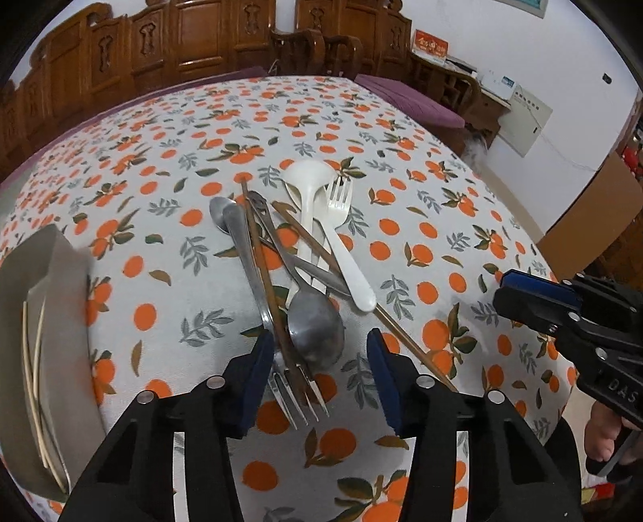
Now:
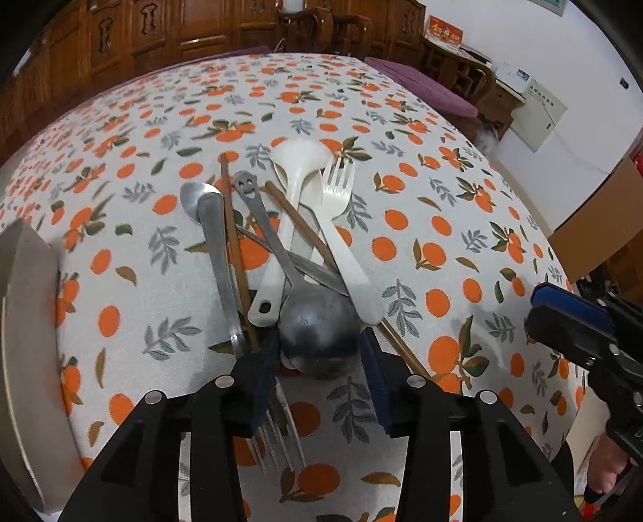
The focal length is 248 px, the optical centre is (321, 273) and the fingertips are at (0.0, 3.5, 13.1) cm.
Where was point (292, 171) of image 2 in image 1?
[304, 188]
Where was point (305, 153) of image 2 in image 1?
[313, 173]
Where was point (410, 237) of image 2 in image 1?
[401, 240]
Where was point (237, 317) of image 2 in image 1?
[268, 307]
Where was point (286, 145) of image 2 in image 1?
[297, 165]
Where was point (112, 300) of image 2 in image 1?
[147, 299]
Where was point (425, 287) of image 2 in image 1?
[416, 280]
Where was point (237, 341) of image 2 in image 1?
[269, 326]
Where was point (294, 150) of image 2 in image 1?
[304, 170]
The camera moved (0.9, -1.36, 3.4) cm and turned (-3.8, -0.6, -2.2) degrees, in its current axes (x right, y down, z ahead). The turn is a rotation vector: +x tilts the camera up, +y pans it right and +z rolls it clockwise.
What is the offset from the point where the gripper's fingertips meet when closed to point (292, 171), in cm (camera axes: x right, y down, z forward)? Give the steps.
Match in image 1: (304, 188)
Lens distortion: too large to triangulate
Depth ≈ 16.7 cm
Right of the camera ≈ -2.1 cm
Down from the camera ≈ -7.3 cm
Offset = (right, down, depth) - fingertips = (-2.1, -7.3, 16.7) - (0.0, 3.5, 13.1) = (-2.1, -10.8, 3.6) cm
Is that point where the fingertips would close? no
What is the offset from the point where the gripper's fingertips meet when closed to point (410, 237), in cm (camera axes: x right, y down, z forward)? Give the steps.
Match in image 1: (401, 240)
Lens distortion: too large to triangulate
Depth ≈ 17.9 cm
Right of the camera ≈ 6.8 cm
Down from the camera ≈ -2.8 cm
Offset = (right, down, depth) - fingertips = (6.8, -2.8, 17.9) - (0.0, 3.5, 13.1) = (6.8, -6.3, 4.8) cm
Is that point where the fingertips would close? no
